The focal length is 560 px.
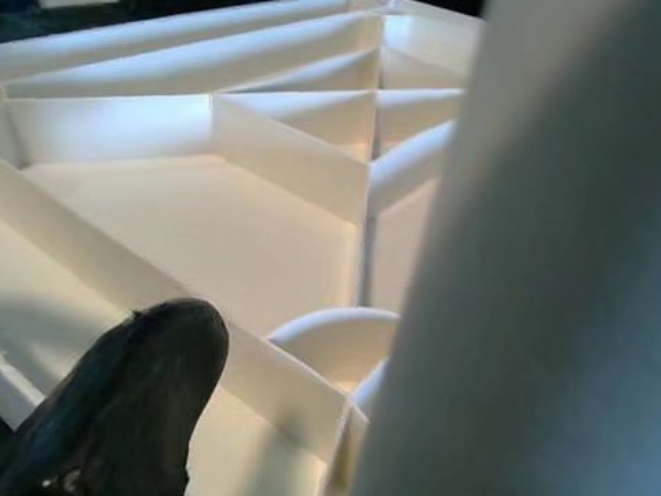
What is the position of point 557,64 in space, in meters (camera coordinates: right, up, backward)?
(0.024, 0.020, -0.060)

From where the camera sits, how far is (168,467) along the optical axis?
7.8 cm

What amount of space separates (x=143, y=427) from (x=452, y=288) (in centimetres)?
4.3

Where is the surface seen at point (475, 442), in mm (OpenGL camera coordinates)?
(15, -20, -58)

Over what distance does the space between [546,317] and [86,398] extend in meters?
0.051

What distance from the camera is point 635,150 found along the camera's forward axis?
0.051m

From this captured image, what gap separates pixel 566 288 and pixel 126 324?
0.058 metres

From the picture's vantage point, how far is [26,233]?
6.89 inches

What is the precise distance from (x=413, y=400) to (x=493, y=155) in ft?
0.098

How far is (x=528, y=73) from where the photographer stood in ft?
0.209

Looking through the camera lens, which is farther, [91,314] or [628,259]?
[91,314]

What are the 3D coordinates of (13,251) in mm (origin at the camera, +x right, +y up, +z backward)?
(-97, -1, -172)

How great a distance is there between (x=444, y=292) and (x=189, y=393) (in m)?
0.046

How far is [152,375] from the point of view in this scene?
73 mm

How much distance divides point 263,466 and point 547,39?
101 mm

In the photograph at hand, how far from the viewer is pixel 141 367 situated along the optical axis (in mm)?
71

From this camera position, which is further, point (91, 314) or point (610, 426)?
point (91, 314)

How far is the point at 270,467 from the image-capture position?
0.122 metres

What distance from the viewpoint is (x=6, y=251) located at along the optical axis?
0.562 feet

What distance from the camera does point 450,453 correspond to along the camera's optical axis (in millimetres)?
60
